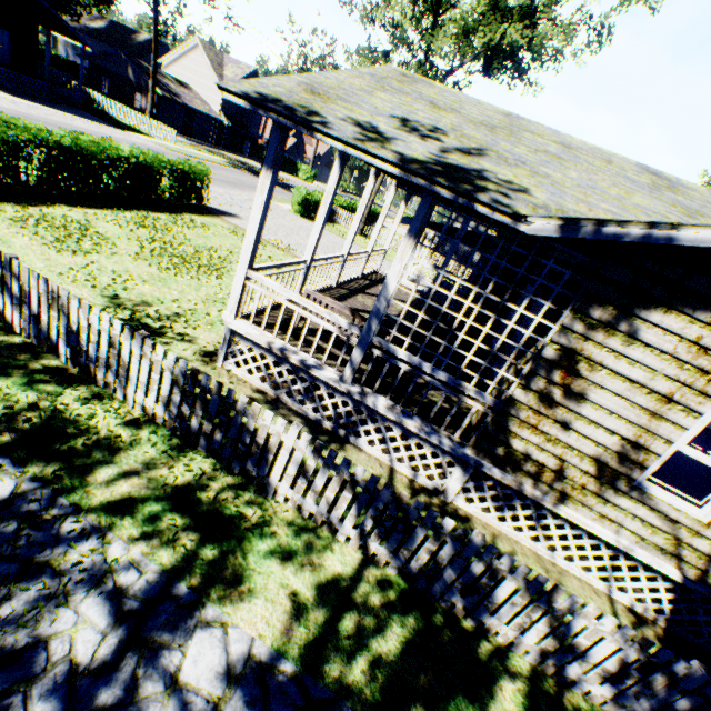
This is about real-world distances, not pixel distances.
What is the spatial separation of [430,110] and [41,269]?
28.2ft

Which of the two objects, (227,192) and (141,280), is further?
(227,192)

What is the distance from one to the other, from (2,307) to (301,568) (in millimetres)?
6082

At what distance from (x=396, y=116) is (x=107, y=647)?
7555 millimetres

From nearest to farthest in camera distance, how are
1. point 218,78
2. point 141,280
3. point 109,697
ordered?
1. point 109,697
2. point 141,280
3. point 218,78

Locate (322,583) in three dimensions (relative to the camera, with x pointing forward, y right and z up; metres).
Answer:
(4.25, -0.39, -2.73)

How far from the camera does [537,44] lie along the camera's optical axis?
21.9m

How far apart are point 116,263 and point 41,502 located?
716cm

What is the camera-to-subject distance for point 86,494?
4.07m

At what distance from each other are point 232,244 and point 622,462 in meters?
14.0

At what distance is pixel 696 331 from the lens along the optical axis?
4387 mm

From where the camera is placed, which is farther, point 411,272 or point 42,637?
point 411,272

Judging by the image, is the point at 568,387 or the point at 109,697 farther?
the point at 568,387

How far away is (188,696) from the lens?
301 cm

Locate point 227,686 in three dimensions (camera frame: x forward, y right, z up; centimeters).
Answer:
(316, -114, -293)

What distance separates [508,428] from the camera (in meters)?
5.54

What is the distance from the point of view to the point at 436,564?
435 cm

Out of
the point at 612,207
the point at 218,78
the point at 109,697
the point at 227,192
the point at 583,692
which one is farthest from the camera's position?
the point at 218,78

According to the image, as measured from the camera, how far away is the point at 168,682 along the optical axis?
3031 millimetres

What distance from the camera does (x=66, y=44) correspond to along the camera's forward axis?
69.7m

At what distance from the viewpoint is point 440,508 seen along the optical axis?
611 cm

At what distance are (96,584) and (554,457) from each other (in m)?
5.93

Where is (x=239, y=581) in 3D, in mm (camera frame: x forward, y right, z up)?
(3916, -1279, -2490)
